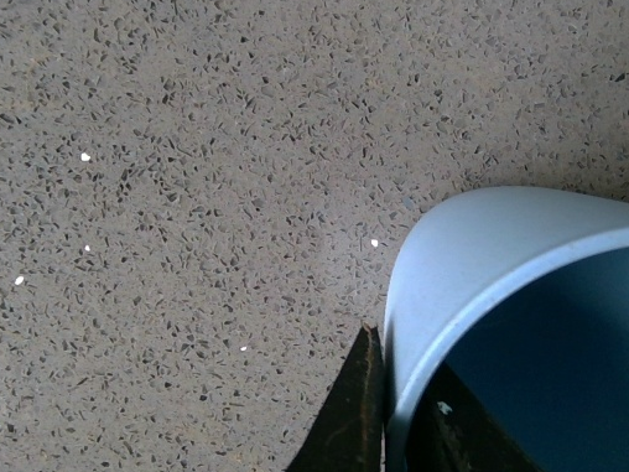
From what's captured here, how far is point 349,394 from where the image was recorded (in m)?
0.076

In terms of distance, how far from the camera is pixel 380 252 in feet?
0.572

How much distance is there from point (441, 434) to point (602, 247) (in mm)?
34

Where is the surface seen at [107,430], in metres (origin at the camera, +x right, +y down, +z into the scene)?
(-0.071, 0.067, 0.173)

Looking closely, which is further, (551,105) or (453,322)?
(551,105)

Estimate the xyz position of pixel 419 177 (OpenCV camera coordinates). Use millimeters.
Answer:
(37, -20, 173)

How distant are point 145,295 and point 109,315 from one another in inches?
0.53

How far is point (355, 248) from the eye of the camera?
0.569ft

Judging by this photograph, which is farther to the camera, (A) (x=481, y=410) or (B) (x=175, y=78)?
(B) (x=175, y=78)

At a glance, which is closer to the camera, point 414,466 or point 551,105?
point 414,466

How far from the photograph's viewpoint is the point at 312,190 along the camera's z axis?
0.558 ft

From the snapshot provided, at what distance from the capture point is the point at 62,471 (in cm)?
17.3

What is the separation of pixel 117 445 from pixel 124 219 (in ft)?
0.258

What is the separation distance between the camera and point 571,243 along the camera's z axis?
64mm

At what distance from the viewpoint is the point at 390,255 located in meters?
0.175

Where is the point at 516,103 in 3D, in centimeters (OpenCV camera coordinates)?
(7.2, -4.7, 17.3)

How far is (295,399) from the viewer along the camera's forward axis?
0.583 feet

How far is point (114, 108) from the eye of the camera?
6.39 inches

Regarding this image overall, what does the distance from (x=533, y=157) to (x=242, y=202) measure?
4.15 inches

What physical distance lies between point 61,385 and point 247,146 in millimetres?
102

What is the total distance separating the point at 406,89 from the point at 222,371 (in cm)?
11.7
